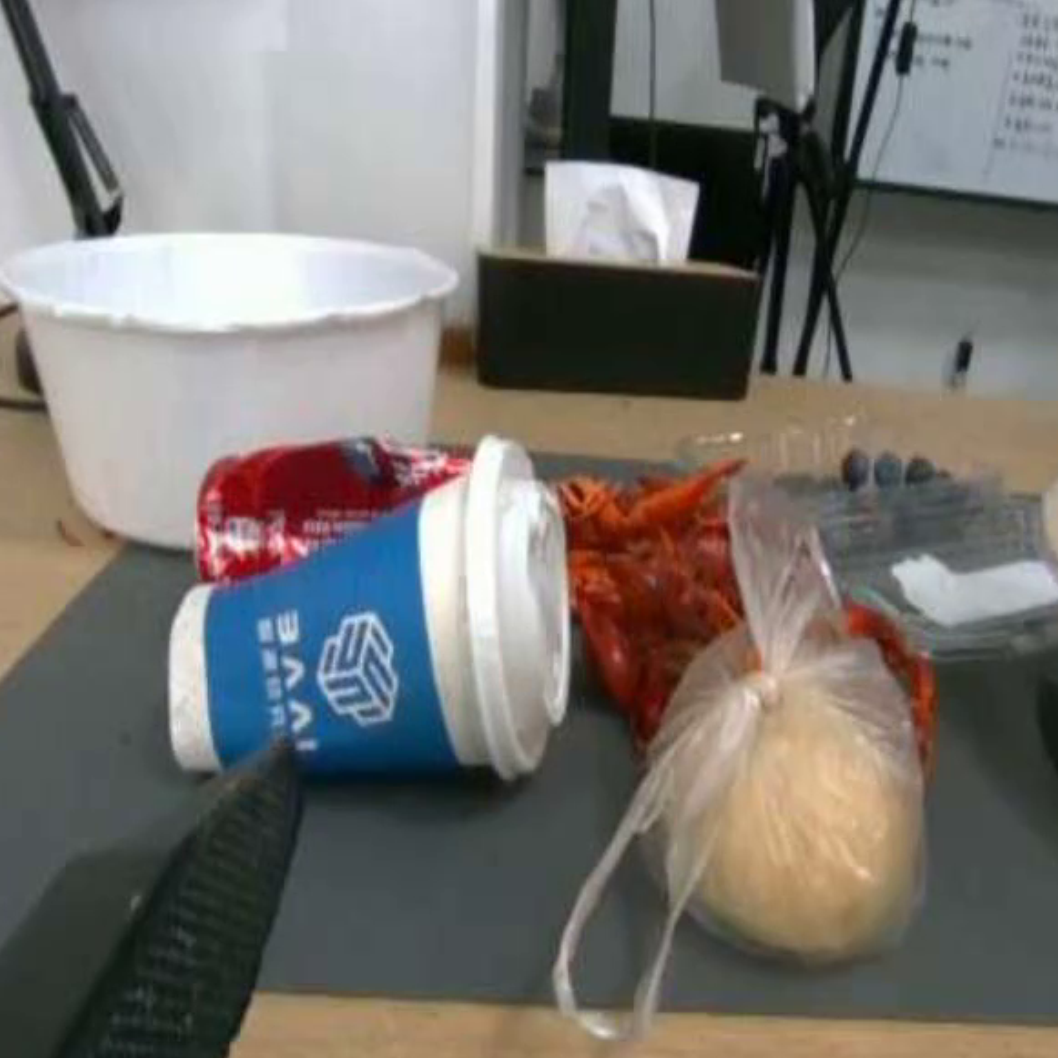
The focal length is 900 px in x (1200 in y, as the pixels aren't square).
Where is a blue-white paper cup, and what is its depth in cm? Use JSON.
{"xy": [405, 654], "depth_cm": 27.8}
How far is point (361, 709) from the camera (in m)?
0.285
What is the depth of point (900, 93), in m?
2.357
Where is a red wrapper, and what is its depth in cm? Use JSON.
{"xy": [277, 505], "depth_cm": 36.0}
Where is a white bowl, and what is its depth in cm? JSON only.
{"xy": [192, 350], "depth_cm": 38.2}
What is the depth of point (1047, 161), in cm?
242.9
